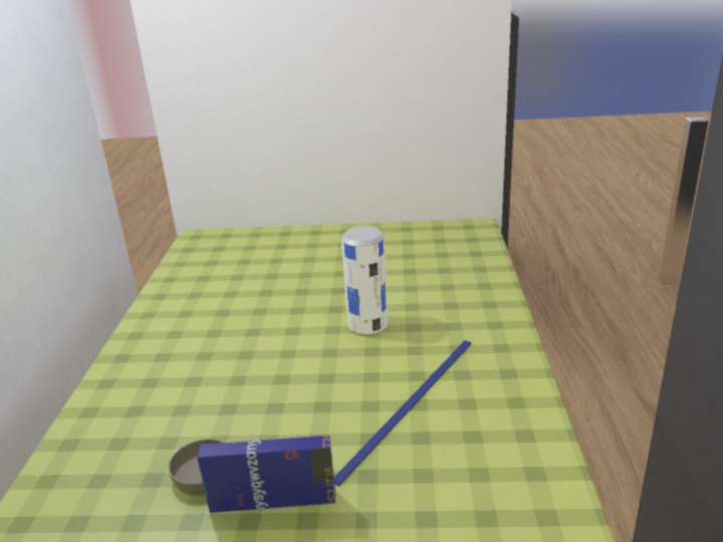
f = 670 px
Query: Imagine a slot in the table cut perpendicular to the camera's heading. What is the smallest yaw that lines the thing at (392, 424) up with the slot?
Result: 55 deg.
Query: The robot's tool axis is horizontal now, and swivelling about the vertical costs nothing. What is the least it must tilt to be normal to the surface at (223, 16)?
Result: 0 deg.
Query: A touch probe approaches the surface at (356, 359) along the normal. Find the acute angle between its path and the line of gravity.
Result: 0 deg.
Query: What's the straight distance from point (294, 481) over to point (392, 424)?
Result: 5.6 inches.
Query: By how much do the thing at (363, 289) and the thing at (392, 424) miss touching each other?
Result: 3.9 inches.
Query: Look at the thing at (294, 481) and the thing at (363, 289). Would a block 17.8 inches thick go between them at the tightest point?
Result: No.
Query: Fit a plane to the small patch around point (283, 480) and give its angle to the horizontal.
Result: 90 deg.
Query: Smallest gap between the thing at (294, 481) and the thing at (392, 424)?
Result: 0.2 inches.
